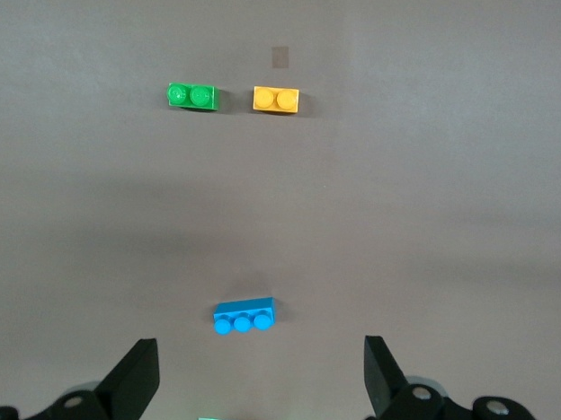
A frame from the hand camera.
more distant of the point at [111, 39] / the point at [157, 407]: point at [157, 407]
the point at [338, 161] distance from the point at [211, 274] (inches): 10.9
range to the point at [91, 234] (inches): 22.5
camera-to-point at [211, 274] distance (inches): 22.9
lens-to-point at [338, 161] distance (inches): 21.0
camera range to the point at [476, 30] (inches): 19.2
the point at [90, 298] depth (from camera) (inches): 23.5
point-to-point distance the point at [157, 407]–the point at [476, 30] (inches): 32.3
